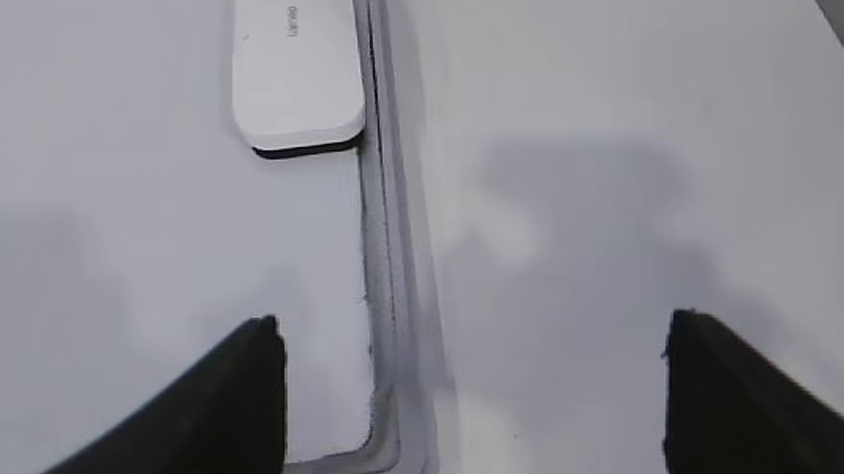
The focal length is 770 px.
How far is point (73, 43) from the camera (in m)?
0.432
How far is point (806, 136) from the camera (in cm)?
40.9
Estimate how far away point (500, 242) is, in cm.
36.8
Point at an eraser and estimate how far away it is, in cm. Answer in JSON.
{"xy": [294, 49], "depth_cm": 38.5}
